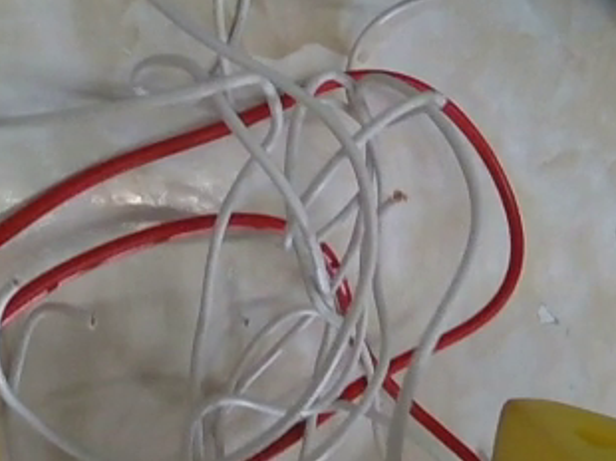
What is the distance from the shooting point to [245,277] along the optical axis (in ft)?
0.539

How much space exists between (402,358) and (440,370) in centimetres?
1.7

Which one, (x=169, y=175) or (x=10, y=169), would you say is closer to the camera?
(x=10, y=169)

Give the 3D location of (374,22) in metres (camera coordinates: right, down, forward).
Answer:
(0.016, -0.050, 0.185)

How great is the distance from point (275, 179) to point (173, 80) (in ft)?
0.091

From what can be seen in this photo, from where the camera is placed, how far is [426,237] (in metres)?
0.203

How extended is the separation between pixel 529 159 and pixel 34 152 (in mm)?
151

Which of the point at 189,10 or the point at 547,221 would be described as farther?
the point at 547,221

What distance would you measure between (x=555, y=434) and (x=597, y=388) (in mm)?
195

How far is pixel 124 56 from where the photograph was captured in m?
0.141

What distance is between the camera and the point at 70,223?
13.7cm

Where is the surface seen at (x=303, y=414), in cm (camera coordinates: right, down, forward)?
(-0.1, 3.7, 16.5)

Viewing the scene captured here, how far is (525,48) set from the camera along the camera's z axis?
0.229 metres

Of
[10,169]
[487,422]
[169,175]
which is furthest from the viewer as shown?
[487,422]

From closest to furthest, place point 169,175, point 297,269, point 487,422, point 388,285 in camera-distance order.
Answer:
point 169,175, point 297,269, point 388,285, point 487,422

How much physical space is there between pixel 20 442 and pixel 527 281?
153 mm

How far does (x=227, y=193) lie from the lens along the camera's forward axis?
160 mm

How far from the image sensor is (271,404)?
17.0 cm

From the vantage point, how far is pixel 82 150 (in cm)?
13.7

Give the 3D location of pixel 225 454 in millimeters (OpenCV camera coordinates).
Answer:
(-17, 45, 163)

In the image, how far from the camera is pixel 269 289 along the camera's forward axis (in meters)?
0.169

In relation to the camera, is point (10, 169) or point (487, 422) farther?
point (487, 422)

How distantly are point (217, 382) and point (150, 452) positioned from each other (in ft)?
0.063
